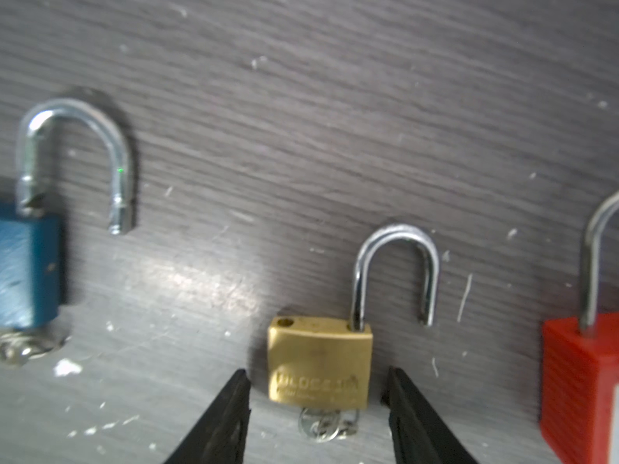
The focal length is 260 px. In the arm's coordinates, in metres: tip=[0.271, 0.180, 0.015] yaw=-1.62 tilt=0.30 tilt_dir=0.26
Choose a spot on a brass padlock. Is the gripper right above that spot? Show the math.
Brass padlock: pixel (321, 361)
Spot straight below the gripper: (316, 383)
Offset right in the image ≈ 0.002 m
Offset up in the image ≈ 0.012 m
Image right, in the arm's axes = (cos(yaw), sin(yaw)) = (cos(-1.62), sin(-1.62)) = (-0.049, -0.999)
Image up, in the arm's axes = (-sin(yaw), cos(yaw)) = (0.999, -0.049)
Move = offset right × image right + offset up × image up = 0.002 × (-0.049, -0.999) + 0.012 × (0.999, -0.049) = (0.012, -0.003) m
Target = tip + move = (0.271, 0.180) + (0.012, -0.003) = (0.283, 0.177) m
Length of the move = √(0.012² + (-0.003)²) = 0.012 m
Lined up (within 0.02 m)? 0.012 < 0.02, so yes
